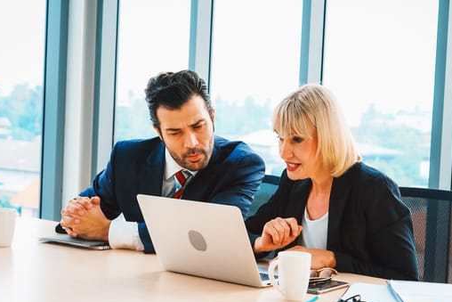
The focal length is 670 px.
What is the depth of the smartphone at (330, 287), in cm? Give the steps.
Edges: (307, 289), (348, 284)
Actual span across the line of sight ≈ 10.6 cm
Span in pixels = sqrt((348 - 307)^2 + (289 - 284)^2) = 41 px
Depth = focal length * actual span / span in pixels = 670 * 10.6 / 41 = 173.2 cm
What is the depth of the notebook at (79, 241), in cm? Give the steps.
Edges: (39, 237), (110, 248)
Actual span across the line of sight ≈ 23.5 cm
Span in pixels = sqrt((110 - 39)^2 + (248 - 237)^2) = 72 px
Depth = focal length * actual span / span in pixels = 670 * 23.5 / 72 = 218.7 cm
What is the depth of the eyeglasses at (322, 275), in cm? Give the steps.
Edges: (310, 276), (337, 272)
Actual span across the line of sight ≈ 7.6 cm
Span in pixels = sqrt((337 - 310)^2 + (276 - 272)^2) = 27 px
Depth = focal length * actual span / span in pixels = 670 * 7.6 / 27 = 188.6 cm
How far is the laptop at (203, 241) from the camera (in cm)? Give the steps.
Edges: (137, 196), (269, 285)
Actual span across the line of sight ≈ 41.3 cm
Span in pixels = sqrt((269 - 137)^2 + (285 - 196)^2) = 159 px
Depth = focal length * actual span / span in pixels = 670 * 41.3 / 159 = 174.0 cm
